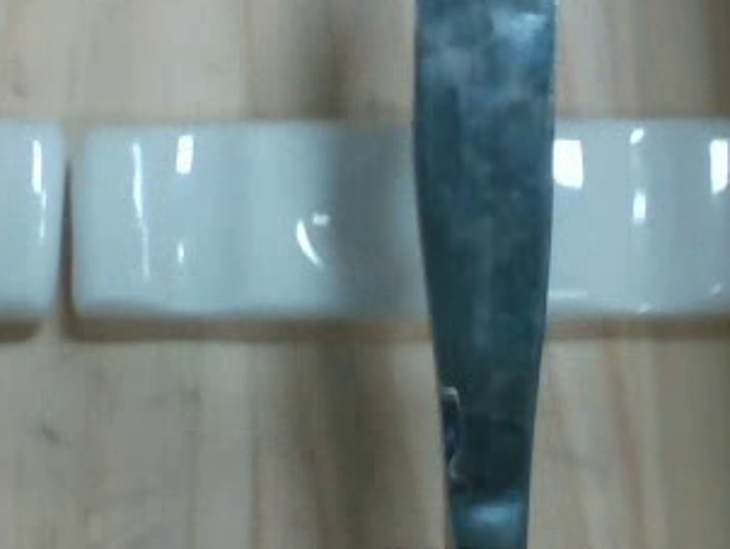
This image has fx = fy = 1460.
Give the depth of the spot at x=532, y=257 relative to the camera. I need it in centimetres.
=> about 17.6 centimetres
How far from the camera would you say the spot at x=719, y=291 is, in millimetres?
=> about 246 millimetres
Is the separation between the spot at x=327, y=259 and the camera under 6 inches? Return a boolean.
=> false
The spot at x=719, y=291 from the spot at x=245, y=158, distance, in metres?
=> about 0.080 metres
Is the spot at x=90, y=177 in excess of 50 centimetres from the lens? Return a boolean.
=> false
